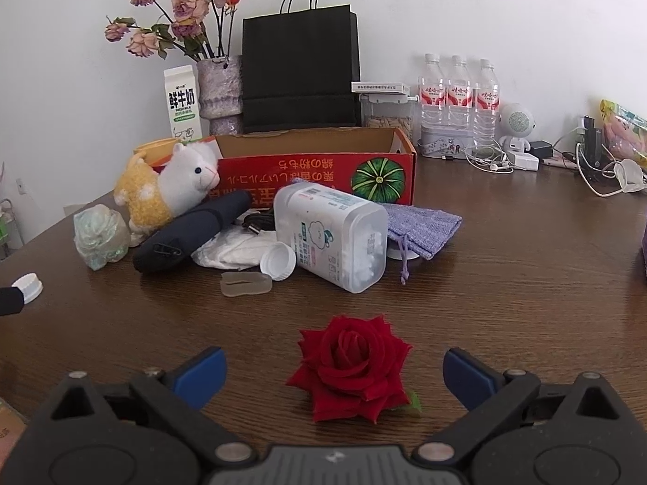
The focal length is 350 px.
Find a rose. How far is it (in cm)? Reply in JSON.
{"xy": [349, 368], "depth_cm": 15.1}
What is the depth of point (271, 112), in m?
0.700
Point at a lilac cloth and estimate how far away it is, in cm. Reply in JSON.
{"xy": [419, 230], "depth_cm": 27.6}
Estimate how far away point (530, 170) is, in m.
0.599
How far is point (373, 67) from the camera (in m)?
0.706
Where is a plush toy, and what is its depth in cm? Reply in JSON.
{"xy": [154, 199], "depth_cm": 31.5}
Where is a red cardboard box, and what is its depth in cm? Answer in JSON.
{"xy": [370, 163], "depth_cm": 35.5}
